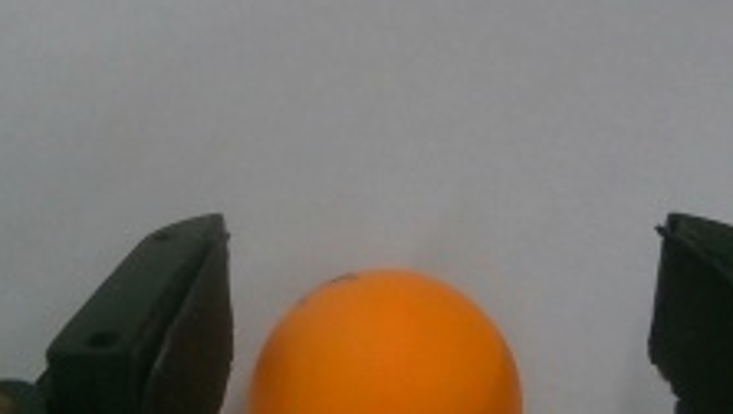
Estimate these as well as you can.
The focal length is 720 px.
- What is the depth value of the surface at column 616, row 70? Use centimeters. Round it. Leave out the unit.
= 20
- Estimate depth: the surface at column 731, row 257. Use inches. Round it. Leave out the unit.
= 3
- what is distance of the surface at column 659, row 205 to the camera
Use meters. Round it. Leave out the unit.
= 0.17
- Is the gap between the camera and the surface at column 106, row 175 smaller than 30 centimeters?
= yes
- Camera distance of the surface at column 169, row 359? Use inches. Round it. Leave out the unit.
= 3
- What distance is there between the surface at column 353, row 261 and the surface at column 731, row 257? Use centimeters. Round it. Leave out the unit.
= 8
